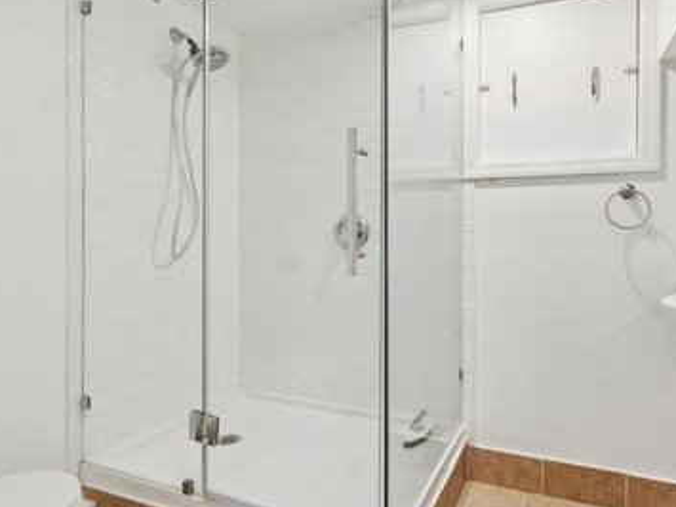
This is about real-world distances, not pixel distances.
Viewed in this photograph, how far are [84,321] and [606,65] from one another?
2.31 m

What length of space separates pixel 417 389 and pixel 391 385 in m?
0.23

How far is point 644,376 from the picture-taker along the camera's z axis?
1.72 meters

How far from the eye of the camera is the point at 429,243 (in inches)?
66.0

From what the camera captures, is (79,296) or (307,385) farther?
(307,385)

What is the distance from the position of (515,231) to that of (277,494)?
4.42ft

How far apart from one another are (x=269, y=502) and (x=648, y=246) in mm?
1640

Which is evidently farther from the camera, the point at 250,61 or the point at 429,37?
the point at 250,61

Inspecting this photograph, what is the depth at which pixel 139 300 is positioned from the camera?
6.88 ft

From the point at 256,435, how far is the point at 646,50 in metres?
2.23

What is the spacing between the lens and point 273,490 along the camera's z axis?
163cm

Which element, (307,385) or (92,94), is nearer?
(92,94)

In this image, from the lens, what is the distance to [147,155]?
2.08 metres

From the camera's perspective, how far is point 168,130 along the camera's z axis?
83.5 inches

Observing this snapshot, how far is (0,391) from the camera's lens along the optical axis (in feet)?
5.46

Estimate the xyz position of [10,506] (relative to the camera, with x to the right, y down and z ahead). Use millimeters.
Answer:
(-813, 632, 1294)

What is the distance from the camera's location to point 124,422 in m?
2.02

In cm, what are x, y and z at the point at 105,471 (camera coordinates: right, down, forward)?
(-82, 78, 181)

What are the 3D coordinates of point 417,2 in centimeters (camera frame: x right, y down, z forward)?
(28, -87, 153)

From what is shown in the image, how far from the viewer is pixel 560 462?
1877 mm

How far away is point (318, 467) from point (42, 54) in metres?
1.81
